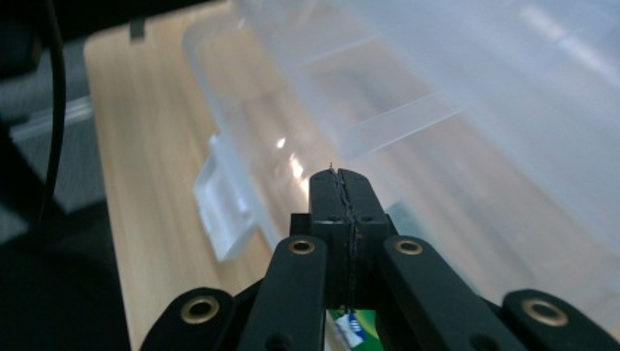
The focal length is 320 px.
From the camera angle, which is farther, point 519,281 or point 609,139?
point 609,139

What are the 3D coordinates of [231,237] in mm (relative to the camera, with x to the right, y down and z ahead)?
(-49, 40, 202)

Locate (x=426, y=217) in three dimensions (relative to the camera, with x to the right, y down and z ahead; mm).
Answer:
(104, 37, 283)

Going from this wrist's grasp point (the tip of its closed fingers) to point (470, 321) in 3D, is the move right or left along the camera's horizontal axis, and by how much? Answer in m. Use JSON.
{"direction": "right", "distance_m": 0.017}

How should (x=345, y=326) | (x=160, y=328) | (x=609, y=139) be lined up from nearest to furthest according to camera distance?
(x=160, y=328) < (x=345, y=326) < (x=609, y=139)

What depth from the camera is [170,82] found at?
0.385 meters

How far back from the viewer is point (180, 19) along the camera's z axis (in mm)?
460

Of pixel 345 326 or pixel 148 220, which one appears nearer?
pixel 345 326

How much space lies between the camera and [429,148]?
0.326 m

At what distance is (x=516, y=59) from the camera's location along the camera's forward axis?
1.313 feet

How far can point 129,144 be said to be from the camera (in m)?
0.332

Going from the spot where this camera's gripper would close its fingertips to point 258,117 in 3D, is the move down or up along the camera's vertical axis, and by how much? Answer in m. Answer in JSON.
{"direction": "up", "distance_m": 0.070}

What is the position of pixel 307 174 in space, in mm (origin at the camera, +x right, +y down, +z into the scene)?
(-1, 0, 309)

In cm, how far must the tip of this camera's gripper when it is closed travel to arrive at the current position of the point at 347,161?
20.8

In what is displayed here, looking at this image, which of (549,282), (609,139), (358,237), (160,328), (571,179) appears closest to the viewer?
(160,328)

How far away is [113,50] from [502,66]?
1.655 ft

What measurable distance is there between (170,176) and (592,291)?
372mm

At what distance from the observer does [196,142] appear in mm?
332

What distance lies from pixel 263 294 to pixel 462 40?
47.0 cm

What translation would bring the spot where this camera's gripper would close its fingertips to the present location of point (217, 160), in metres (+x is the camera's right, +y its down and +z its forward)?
(-0.067, -0.016, 0.088)

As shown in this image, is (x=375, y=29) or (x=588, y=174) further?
(x=375, y=29)

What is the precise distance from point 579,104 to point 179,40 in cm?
50.1

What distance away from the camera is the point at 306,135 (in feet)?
1.104

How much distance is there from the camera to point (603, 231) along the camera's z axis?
27.2 centimetres

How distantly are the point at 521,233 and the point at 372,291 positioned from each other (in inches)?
9.99

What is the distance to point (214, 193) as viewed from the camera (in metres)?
0.231

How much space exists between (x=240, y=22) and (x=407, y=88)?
0.256m
